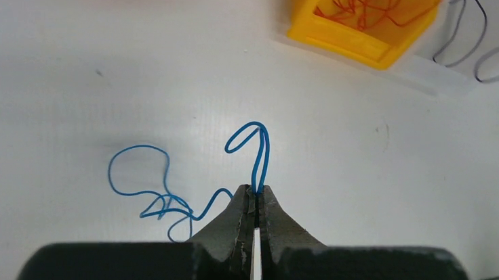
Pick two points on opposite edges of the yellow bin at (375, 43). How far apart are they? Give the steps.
Real span ≈ 12.9 cm
Opposite edges: (289, 29), (426, 29)
Apparent span = 426 - 289 = 137 px
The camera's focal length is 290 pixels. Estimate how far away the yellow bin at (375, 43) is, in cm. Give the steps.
Distance = focal length · real span / apparent span = 290 · 12.9 / 137 = 27.3 cm
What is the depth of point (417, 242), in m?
0.41
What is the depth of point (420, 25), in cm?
26.9
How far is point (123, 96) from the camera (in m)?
0.27
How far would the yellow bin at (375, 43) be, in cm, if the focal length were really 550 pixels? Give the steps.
Distance = focal length · real span / apparent span = 550 · 12.9 / 137 = 51.8 cm
